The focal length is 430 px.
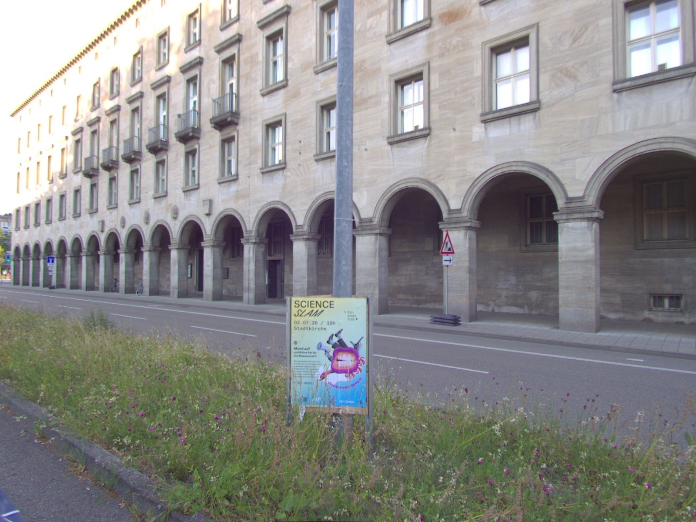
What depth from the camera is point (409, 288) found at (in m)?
20.0

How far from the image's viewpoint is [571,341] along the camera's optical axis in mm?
11247

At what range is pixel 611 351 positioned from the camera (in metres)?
10.5

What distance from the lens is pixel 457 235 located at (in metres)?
14.9

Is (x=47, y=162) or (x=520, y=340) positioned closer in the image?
(x=520, y=340)

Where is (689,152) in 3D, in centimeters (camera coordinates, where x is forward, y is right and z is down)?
(1142, 849, -265)

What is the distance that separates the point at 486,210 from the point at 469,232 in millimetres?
3615

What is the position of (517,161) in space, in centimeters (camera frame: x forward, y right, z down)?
(1378, 522, -300)

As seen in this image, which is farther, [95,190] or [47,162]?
[47,162]

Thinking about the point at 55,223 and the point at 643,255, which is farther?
the point at 55,223

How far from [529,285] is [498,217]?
282cm

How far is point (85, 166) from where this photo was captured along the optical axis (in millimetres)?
34301

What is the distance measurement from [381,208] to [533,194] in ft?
18.9

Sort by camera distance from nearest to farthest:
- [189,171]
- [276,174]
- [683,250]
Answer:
[683,250], [276,174], [189,171]

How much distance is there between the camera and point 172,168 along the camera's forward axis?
2648cm

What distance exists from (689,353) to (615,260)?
5.94 meters

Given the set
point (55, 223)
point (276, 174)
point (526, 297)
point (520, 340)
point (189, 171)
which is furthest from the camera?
point (55, 223)

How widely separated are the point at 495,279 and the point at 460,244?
144 inches

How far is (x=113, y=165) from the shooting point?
102 ft

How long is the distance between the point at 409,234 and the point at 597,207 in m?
8.48

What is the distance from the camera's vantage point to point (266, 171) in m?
20.9

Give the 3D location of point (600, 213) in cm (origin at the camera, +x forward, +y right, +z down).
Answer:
(1250, 697, -128)

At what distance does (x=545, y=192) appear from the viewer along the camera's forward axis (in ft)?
54.5
